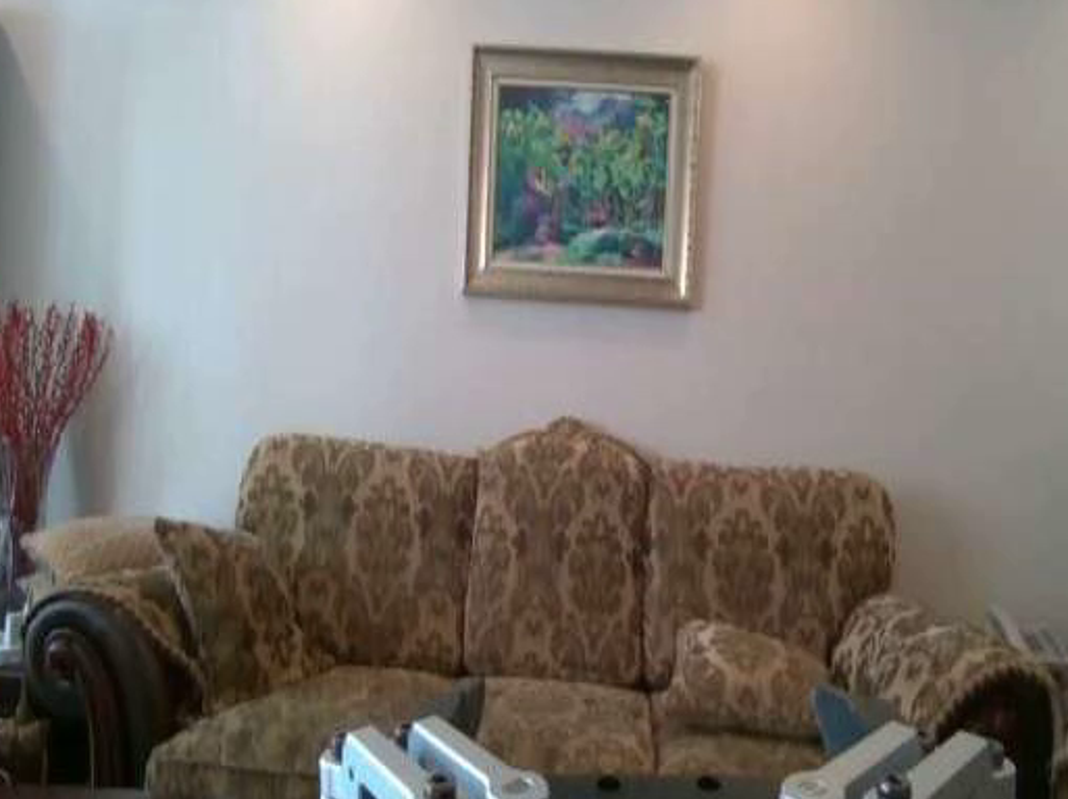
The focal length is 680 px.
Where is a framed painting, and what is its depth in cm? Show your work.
Pixel: (586, 138)
Edges: (471, 172), (693, 181)
Size in the image = sqrt((693 - 471)^2 + (181 - 172)^2) = 222 px
Actual size: about 76.9 cm
Distance = focal length * actual size / size in the image = 680 * 76.9 / 222 = 235.5 cm
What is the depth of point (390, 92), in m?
2.377
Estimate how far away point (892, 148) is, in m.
2.313
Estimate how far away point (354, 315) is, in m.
2.379
